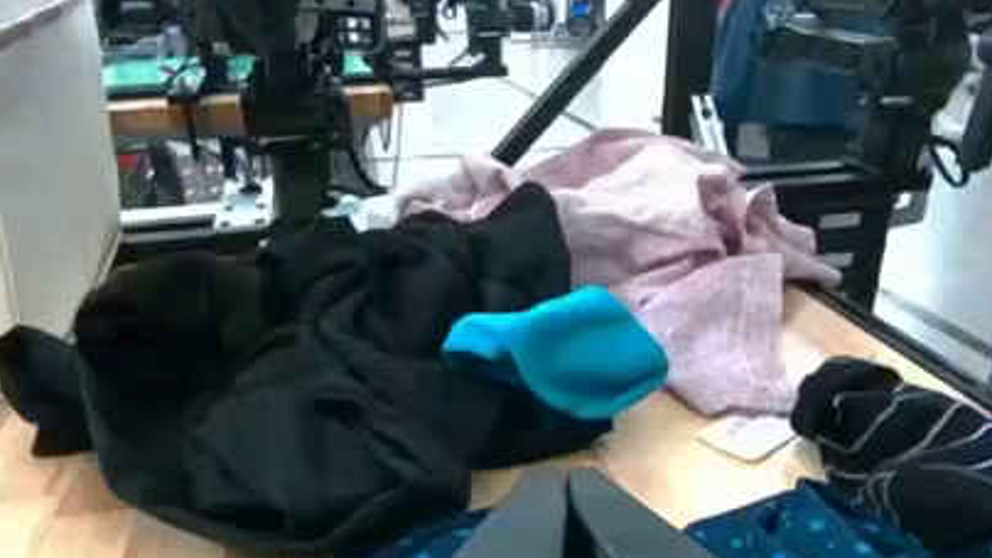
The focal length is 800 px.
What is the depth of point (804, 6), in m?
0.839
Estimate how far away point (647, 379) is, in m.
0.405
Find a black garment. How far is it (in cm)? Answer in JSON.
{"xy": [924, 458], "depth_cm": 33.2}
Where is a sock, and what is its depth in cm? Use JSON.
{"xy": [570, 347], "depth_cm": 39.9}
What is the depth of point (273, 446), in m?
0.344
